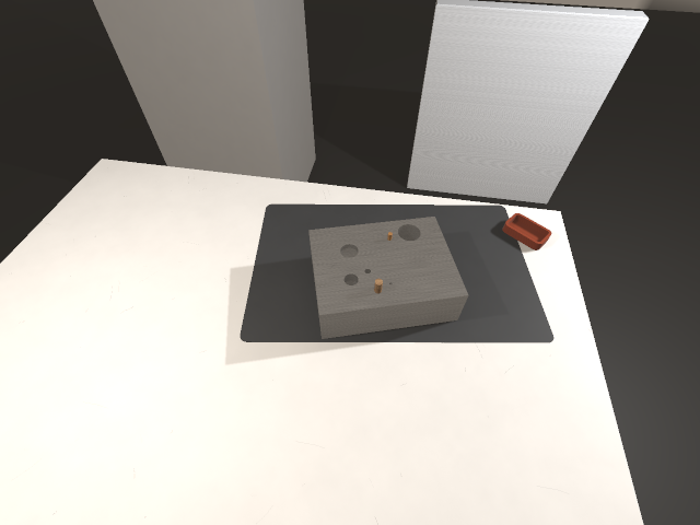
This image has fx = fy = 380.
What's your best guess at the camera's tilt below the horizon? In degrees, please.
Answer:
~51 degrees
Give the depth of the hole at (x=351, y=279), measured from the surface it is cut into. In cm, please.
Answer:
~1.6 cm
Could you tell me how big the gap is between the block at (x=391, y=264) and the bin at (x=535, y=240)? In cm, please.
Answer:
~14.9 cm
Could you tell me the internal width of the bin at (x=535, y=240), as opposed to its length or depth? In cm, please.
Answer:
~3.7 cm
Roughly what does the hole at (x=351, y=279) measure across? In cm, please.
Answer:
~2.1 cm
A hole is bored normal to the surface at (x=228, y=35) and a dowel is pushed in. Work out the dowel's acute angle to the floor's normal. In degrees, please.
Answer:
~90 degrees
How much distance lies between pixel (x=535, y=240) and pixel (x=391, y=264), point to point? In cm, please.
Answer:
~30.5 cm
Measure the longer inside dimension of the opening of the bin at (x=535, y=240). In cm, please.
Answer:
~6.5 cm
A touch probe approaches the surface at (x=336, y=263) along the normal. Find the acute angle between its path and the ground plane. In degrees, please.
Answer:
~90 degrees
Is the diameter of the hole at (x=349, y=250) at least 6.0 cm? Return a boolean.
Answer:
false
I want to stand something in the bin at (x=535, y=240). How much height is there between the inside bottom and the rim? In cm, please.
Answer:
~1.3 cm
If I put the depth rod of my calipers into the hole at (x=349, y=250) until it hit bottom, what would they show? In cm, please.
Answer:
~0.9 cm
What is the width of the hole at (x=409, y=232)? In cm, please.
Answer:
~3.7 cm
